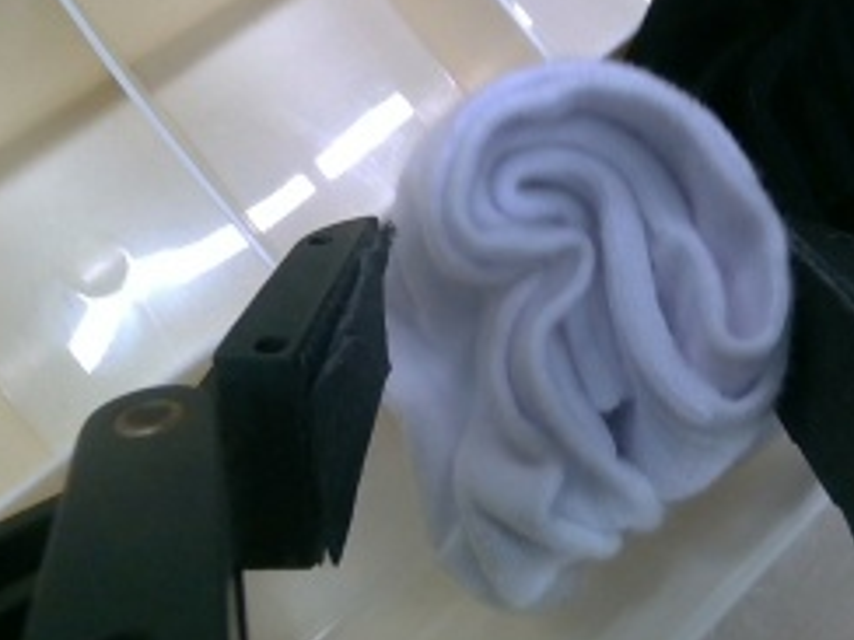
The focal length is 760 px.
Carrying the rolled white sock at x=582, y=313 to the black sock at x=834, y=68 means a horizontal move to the right in the frame.
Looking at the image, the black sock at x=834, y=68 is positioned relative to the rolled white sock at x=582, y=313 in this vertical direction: up.
